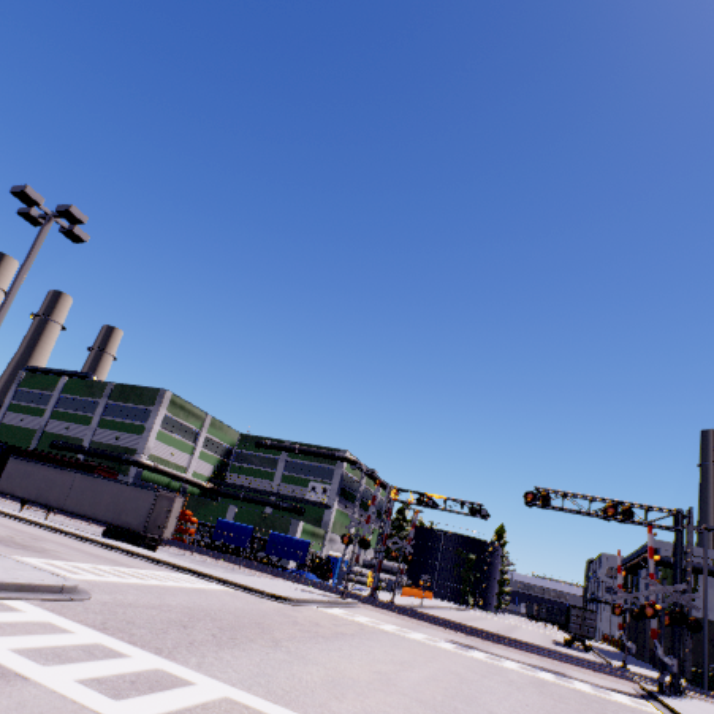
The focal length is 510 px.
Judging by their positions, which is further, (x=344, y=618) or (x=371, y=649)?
(x=344, y=618)

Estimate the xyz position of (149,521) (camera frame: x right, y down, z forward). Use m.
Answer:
(-13.00, 10.42, 30.56)

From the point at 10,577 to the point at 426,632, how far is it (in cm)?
2115

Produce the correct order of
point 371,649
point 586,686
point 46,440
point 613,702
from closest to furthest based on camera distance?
point 371,649 → point 613,702 → point 586,686 → point 46,440

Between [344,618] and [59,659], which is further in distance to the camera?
[344,618]

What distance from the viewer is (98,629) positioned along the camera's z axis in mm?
9617

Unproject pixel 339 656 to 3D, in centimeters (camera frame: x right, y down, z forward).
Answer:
(-51, 822, 1335)

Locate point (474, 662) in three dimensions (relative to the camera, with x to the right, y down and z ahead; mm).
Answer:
(4477, 11914, 19147)

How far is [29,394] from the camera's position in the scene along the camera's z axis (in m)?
62.4

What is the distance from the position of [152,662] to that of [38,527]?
24.6 m

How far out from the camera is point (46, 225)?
1559cm

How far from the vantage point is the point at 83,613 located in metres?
10.6

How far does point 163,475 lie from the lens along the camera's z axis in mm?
54129

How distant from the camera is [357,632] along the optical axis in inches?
747

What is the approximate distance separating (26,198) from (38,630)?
12347mm

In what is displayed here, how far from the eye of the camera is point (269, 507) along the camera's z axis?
60.4 m

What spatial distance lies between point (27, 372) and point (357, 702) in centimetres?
6978

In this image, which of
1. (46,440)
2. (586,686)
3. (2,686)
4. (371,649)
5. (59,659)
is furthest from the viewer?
(46,440)

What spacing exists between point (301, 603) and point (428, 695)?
13.2 m

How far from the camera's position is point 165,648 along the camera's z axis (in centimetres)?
951

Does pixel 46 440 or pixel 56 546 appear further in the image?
pixel 46 440

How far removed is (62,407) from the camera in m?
59.6

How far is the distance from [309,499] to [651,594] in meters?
39.2
